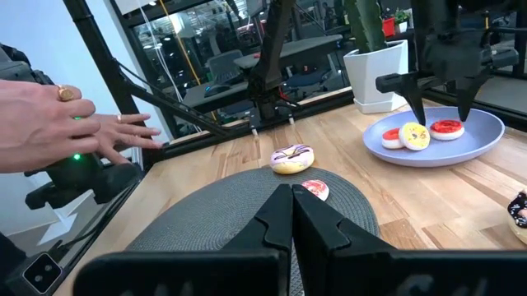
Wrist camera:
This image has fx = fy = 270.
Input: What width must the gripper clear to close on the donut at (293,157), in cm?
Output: 7.6 cm wide.
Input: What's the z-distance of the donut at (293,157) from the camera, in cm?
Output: It's roughly 47.4 cm from the lens.
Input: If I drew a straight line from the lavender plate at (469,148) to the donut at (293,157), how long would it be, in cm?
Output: Somewhere around 26.5 cm.
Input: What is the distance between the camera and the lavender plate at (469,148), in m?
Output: It's roughly 0.388 m from the lens.
